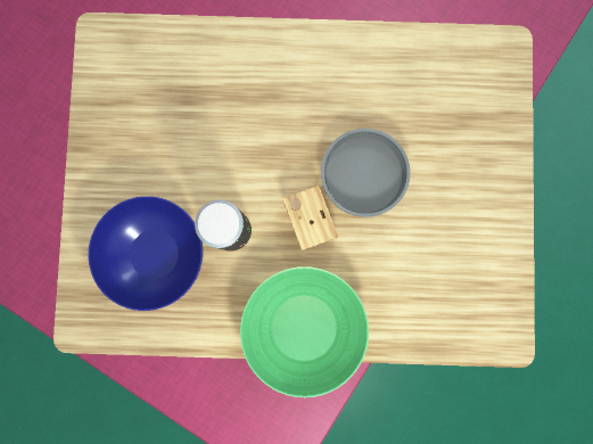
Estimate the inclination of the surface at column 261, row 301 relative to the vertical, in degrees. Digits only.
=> 36
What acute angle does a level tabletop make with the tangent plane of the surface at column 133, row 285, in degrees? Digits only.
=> 34
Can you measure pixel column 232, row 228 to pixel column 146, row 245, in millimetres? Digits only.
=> 181
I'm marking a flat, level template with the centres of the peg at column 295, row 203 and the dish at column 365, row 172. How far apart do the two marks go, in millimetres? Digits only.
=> 98
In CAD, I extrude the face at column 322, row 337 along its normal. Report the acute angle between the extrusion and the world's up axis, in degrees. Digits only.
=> 0
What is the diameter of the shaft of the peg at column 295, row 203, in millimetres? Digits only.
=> 15
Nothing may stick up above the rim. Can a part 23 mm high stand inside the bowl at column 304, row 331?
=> Yes.
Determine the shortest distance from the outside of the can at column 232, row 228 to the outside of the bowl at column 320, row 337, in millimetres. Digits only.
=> 52
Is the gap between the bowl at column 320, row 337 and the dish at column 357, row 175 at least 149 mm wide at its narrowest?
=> No.
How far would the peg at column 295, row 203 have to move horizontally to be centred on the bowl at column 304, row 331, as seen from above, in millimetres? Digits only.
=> 154
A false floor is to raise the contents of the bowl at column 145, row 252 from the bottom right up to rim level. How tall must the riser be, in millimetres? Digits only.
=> 48
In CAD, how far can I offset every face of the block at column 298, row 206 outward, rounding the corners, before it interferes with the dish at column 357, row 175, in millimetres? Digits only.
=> 6
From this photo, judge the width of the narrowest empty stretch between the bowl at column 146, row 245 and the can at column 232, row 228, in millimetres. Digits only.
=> 7
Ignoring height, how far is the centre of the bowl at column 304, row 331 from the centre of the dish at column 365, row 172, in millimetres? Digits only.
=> 211
